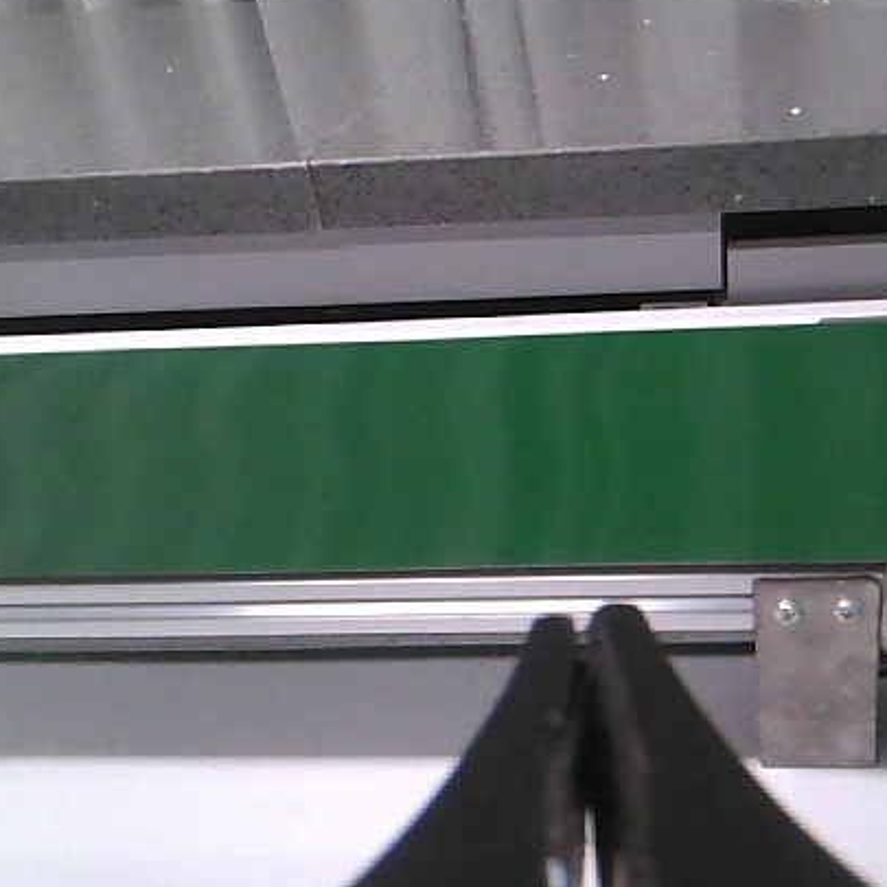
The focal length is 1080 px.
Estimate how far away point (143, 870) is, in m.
0.31
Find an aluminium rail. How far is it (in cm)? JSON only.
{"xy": [325, 603], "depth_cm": 31.6}
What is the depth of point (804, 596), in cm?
29.6
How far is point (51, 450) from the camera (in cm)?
38.7
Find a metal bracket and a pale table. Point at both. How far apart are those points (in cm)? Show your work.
Metal bracket: at (826, 664), depth ≈ 30.5 cm
Pale table: at (150, 850), depth ≈ 31.9 cm
Offset across the image ≈ 20.4 cm
Depth offset = 31.9 − 30.5 = 1.4 cm
Total distance = √(offset across the image² + depth offset²) = √(20.4² + 1.4²) = 20.4 cm
